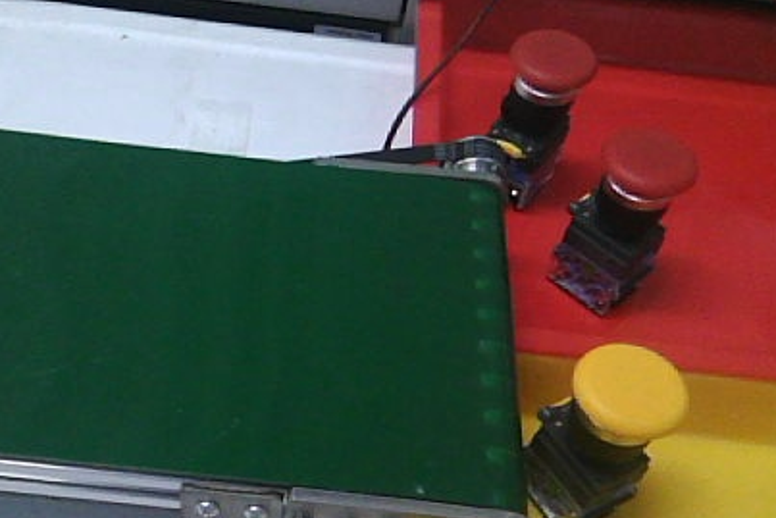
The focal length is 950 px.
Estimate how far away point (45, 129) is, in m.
0.492
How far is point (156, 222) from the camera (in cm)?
35.9
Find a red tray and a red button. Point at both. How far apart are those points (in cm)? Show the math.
Red tray: pixel (759, 291), depth: about 44.4 cm
Red button: pixel (555, 60), depth: about 41.6 cm
Gap in the image plane: about 14.2 cm
Depth gap = 44.4 - 41.6 = 2.8 cm
Straight-line distance = sqrt(gap in the image plane^2 + depth gap^2) = sqrt(14.2^2 + 2.8^2) = 14.5 cm
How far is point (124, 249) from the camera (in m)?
0.350
